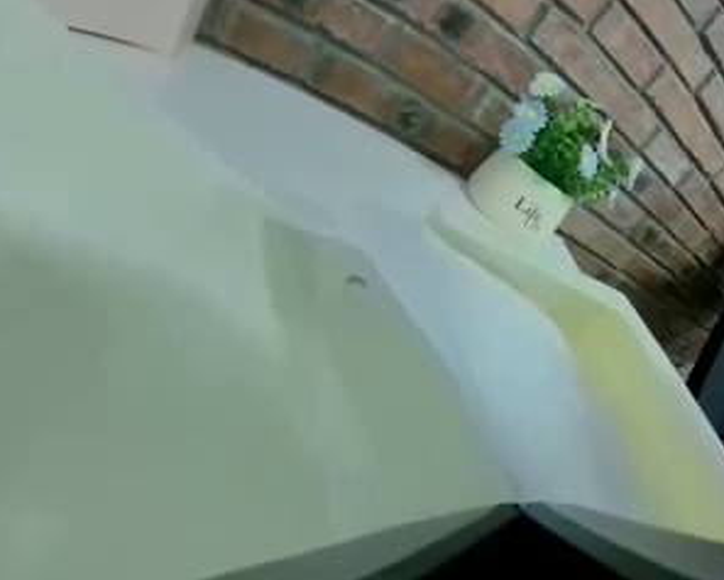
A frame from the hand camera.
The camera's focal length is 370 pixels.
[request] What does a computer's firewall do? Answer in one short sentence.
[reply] A firewall filters network traffic to block unwanted connections.
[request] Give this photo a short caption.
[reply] Potted flowers on a white surface
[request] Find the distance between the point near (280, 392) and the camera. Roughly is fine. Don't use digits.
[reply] sixteen centimetres
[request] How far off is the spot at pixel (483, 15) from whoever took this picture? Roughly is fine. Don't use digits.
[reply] thirty-four centimetres
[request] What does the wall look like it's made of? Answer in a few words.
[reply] Reddish-brown bricks
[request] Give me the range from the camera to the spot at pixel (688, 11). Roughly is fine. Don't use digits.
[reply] twenty-eight centimetres
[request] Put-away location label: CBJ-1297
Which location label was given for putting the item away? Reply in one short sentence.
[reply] The location label is CBJ-1297.
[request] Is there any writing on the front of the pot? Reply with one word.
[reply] Yes
